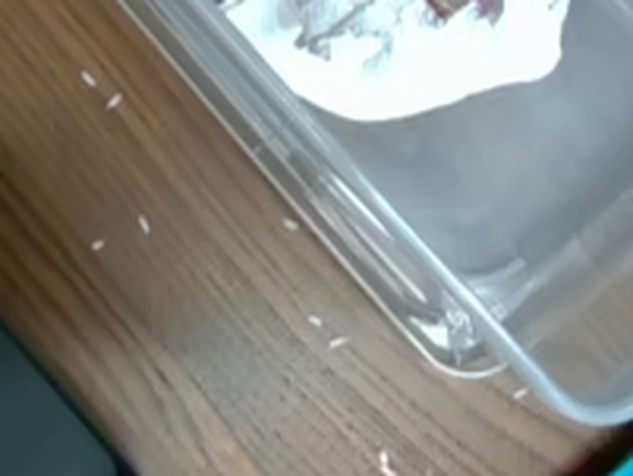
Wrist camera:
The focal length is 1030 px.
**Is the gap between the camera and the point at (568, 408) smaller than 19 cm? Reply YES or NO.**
NO.

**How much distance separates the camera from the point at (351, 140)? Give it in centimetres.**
Approximately 37.9 cm.

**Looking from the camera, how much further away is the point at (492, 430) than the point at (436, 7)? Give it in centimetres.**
Approximately 6.5 cm.

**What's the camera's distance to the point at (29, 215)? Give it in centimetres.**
Approximately 35.9 cm.

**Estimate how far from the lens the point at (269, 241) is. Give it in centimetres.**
Approximately 37.7 cm.

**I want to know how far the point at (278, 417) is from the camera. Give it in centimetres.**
Approximately 37.9 cm.

